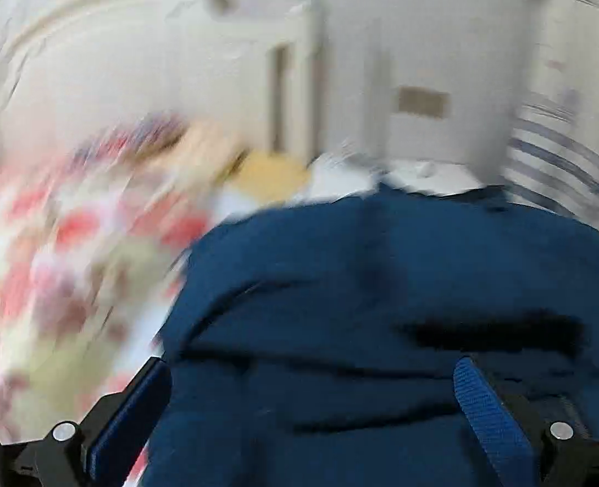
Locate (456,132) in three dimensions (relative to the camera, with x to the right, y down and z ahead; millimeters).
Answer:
(530, -388, 1025)

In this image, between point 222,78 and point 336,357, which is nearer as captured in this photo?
point 336,357

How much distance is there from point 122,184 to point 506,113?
1.170 m

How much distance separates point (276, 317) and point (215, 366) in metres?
0.048

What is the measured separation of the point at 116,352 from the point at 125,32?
3.749 ft

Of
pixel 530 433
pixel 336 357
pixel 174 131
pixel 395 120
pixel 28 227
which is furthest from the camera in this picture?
pixel 395 120

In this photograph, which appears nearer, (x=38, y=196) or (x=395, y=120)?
(x=38, y=196)

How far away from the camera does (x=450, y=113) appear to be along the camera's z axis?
0.995 meters

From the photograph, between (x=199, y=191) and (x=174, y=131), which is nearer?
(x=199, y=191)

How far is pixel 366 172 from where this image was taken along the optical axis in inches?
37.97

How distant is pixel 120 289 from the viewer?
0.254 meters

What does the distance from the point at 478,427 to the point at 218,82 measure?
1108mm

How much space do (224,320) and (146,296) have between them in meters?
0.112

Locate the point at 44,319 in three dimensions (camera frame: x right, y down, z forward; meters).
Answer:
(-0.191, 0.052, 0.194)

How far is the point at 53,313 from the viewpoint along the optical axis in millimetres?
202

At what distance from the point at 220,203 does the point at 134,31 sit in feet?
3.069

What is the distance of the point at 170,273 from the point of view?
0.970ft

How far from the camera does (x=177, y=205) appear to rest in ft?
1.205

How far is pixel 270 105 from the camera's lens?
1005mm

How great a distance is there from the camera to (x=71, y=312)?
0.212m

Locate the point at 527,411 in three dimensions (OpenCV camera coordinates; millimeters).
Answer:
(61, 44, 66)

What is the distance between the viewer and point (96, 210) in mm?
309

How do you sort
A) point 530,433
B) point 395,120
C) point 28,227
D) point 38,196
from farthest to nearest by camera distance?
point 395,120 → point 38,196 → point 28,227 → point 530,433
